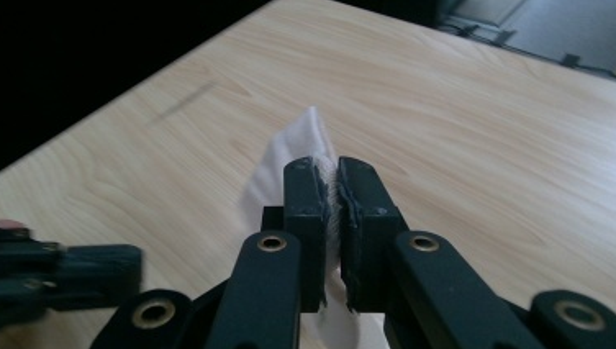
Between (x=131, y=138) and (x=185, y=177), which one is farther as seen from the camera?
(x=131, y=138)

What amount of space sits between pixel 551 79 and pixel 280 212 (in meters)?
0.330

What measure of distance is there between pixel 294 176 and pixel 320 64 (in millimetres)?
307

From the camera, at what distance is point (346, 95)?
33.7cm

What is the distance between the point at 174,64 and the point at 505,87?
349 mm

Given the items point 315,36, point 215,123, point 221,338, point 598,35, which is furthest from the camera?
point 598,35

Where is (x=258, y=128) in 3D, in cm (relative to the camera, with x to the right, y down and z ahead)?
(-4.6, -4.2, 32.4)

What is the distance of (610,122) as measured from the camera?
0.913ft

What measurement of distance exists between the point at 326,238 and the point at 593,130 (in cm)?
28.9

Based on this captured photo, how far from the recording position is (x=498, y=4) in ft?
5.482

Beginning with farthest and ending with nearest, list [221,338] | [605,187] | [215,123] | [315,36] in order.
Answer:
[315,36], [215,123], [605,187], [221,338]

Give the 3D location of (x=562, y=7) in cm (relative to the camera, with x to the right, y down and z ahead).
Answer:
(113.3, -74.5, 159.6)

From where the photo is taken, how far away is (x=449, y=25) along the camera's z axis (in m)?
1.616

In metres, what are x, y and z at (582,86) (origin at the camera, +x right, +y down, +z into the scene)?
(0.232, -0.075, 0.306)

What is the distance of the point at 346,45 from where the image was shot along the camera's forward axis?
1.279ft

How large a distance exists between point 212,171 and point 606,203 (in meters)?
0.284

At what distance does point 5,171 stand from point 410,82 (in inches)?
15.66

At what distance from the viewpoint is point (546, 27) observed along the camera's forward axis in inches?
60.02

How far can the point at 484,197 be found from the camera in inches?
9.89

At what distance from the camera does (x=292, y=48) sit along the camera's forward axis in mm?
400

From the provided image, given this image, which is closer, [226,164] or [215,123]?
[226,164]

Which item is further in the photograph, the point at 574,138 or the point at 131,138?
the point at 131,138

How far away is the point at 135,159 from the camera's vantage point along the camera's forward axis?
32.0cm
